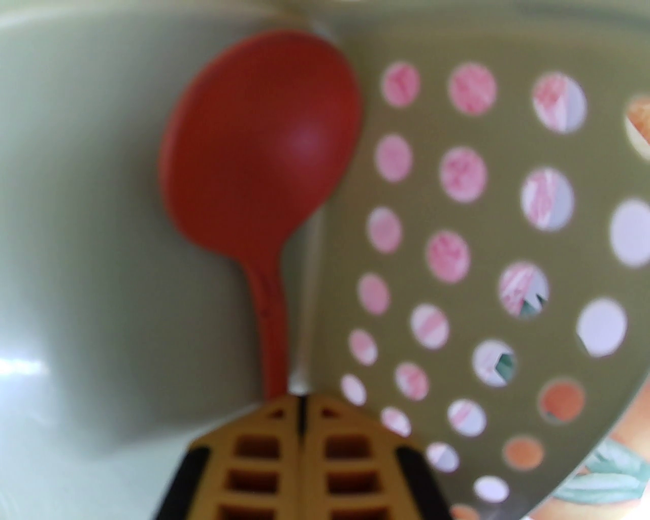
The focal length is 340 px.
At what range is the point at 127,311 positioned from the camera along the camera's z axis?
0.06 meters

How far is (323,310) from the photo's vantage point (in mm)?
81

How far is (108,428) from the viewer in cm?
6.7

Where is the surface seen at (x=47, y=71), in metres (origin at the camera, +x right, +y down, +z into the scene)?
(-0.045, -0.030, 0.038)

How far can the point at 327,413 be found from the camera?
0.08m

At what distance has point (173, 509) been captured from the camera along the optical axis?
3.9 cm

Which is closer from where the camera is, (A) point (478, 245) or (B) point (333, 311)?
(A) point (478, 245)

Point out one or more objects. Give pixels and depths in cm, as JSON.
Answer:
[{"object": "orange-red spoon", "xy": [258, 153], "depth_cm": 5.8}]

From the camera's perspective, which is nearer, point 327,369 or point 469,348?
point 469,348

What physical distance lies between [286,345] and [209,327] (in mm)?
20

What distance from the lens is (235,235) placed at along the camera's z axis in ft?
0.21

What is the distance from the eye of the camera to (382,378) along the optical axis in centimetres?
7.1

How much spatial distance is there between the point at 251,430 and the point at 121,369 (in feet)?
0.11

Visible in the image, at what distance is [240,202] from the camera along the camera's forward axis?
0.06 metres

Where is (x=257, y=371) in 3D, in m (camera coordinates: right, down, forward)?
(-0.013, 0.034, 0.087)

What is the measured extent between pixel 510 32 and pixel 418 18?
0.68 inches

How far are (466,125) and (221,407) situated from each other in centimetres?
8.9
